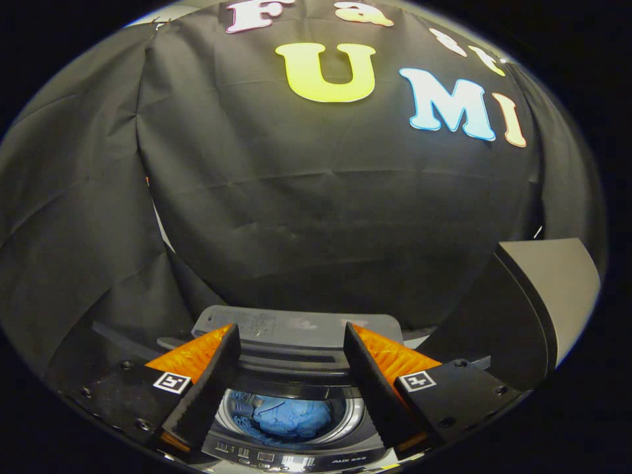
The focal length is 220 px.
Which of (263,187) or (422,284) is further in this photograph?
(422,284)

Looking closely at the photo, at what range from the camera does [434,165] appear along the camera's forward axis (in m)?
0.64

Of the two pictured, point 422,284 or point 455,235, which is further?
point 422,284

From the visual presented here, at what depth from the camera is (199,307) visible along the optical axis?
29.29 inches

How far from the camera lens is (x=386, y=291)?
909 mm

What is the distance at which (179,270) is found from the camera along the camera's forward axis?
0.67 metres

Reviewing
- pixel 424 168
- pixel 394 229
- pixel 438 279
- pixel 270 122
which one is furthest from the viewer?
pixel 438 279

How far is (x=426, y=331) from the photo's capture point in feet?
3.58

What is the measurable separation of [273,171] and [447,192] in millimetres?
624

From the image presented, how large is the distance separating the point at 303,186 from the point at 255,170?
166mm

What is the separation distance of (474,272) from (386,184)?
2.372 feet

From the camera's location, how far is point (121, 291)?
44.1 cm

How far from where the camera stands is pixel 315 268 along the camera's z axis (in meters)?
0.82

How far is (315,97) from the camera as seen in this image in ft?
1.80

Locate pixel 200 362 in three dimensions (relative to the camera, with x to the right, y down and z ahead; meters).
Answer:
(-0.059, 0.075, 0.082)

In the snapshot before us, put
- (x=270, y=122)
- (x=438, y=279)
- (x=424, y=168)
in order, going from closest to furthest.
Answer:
(x=270, y=122) < (x=424, y=168) < (x=438, y=279)

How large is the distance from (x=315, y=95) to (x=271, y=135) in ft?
0.70

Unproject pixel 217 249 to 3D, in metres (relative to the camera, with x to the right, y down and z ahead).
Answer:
(-0.349, 0.051, 0.711)

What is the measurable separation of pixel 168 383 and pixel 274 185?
669 millimetres

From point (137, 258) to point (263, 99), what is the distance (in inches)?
27.44

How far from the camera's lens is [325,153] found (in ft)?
2.10

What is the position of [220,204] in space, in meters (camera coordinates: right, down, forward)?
(-0.306, -0.125, 0.645)

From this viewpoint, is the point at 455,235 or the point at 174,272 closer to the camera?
the point at 174,272
